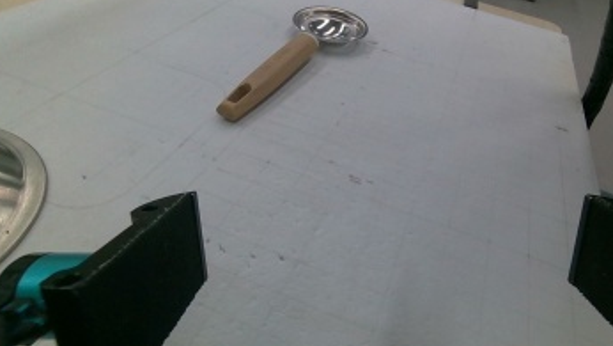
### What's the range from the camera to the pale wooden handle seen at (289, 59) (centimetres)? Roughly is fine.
Around 31 cm.

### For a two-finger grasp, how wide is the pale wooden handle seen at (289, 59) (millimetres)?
Around 21 mm.

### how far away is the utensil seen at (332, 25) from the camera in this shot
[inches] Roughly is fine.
Around 15 in.

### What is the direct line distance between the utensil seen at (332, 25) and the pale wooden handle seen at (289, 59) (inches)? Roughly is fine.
Around 4 in.

